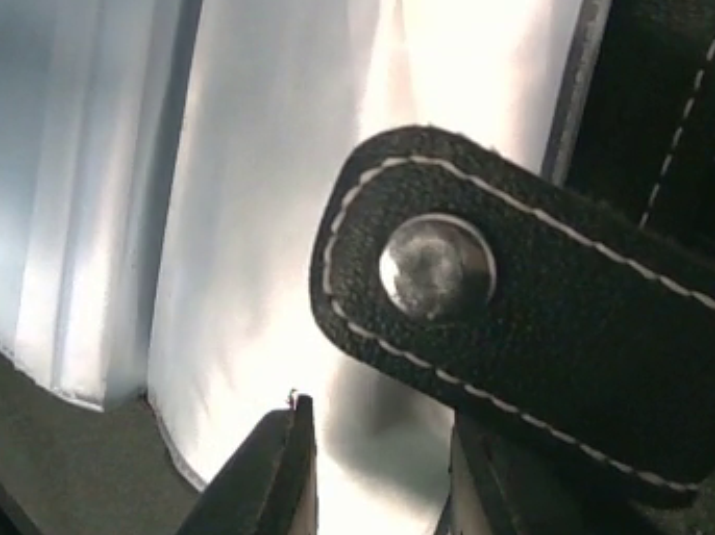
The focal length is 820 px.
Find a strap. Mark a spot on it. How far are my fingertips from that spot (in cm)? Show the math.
Where the fingertips would meet: pixel (386, 450), depth ≈ 9.6 cm
Strap: pixel (605, 342), depth ≈ 6.4 cm
Forward = object depth - fingertip depth = 6.4 - 9.6 = -3.2 cm
Right of the fingertips ≈ 1.6 cm
Down from the fingertips ≈ -1.9 cm
Straight-line distance = sqrt(forward^2 + right^2 + down^2) = sqrt((-3.2)^2 + 1.6^2 + (-1.9)^2) = 4.1 cm
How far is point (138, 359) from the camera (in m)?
0.13
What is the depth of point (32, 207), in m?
0.14
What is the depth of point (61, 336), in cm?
13.4
